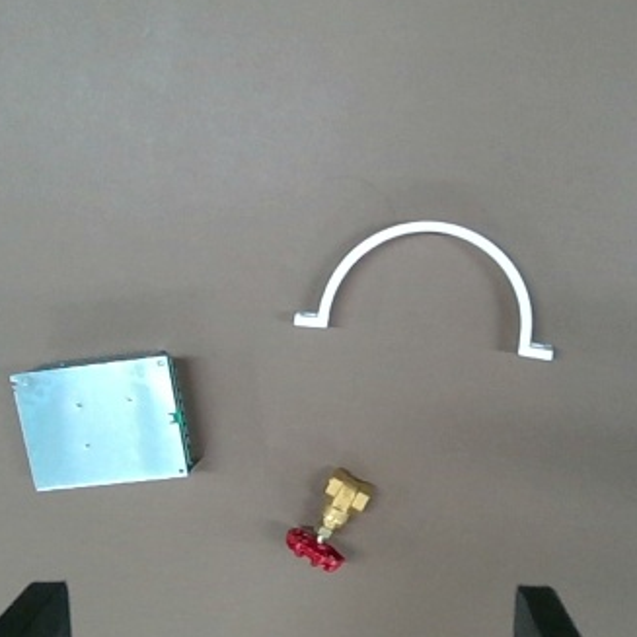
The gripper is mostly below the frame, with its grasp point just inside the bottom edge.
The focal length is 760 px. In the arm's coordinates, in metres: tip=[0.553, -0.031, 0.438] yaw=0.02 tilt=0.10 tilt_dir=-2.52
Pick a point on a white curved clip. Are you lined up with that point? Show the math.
White curved clip: pixel (534, 351)
Spot straight below the gripper: (371, 340)
Gap right in the picture ≈ 0.124 m
Gap up in the picture ≈ -0.006 m
Picture right, in the arm's axes = (cos(yaw), sin(yaw)) = (cos(0.02), sin(0.02)) = (1.000, 0.020)
Picture up, in the arm's axes = (-sin(yaw), cos(yaw)) = (-0.020, 1.000)
Move = gap right · picture right + gap up · picture up = 0.124 · (1.000, 0.020) + (-0.006) · (-0.020, 1.000) = (0.124, -0.004) m
New position = tip + move = (0.553, -0.031) + (0.124, -0.004) = (0.677, -0.035) m
Length of the move = √(0.124² + (-0.004)²) = 0.124 m
Lined up (within 0.02 m)? 0.124 ≥ 0.02, so no
